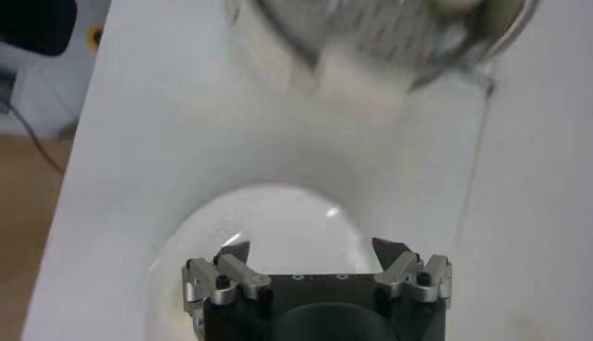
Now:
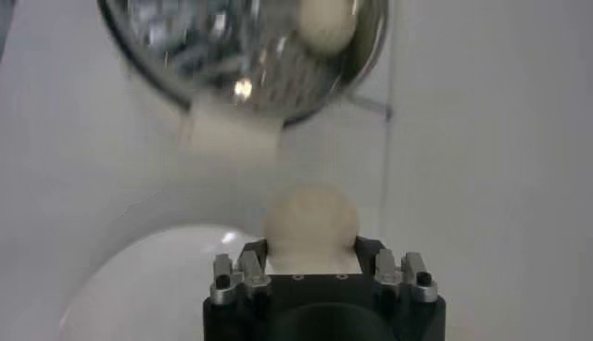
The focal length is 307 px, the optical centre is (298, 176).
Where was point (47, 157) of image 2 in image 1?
[147, 100]
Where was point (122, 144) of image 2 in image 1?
[216, 93]
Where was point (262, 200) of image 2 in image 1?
[346, 168]
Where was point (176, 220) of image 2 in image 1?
[260, 177]
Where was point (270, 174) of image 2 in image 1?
[356, 142]
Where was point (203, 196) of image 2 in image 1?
[288, 157]
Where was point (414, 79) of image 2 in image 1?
[526, 51]
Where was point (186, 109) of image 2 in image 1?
[307, 58]
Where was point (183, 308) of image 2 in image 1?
[259, 266]
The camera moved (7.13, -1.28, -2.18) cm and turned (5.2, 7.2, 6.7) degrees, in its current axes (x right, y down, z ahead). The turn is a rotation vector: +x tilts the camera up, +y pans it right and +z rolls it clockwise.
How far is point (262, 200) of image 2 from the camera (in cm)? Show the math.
Same point in image 1: (346, 168)
Lens distortion: small
Without the rotation = (346, 168) rotated by (-5.2, -7.2, -6.7) degrees = (308, 193)
Disparity in x = 308 − 262 = 46 px
Pixels from centre = 308 − 298 = 10 px
Depth = (focal length × move right − pixels from centre × move ahead) / disparity = (307 × 7.13 − 10 × (-2.18)) / 46 = (2188.91 − (-21.8)) / 46 = 2210.71 / 46 = 48.1 cm
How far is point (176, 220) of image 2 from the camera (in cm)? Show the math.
Same point in image 1: (260, 177)
Lens distortion: small
Without the rotation = (260, 177) rotated by (-5.2, -7.2, -6.7) degrees = (222, 212)
Disparity in x = 222 − 176 = 46 px
Pixels from centre = 222 − 298 = -76 px
Depth = (focal length × move right − pixels from centre × move ahead) / disparity = (307 × 7.13 − (-76) × (-2.18)) / 46 = (2188.91 − 165.68) / 46 = 2023.23 / 46 = 44.0 cm
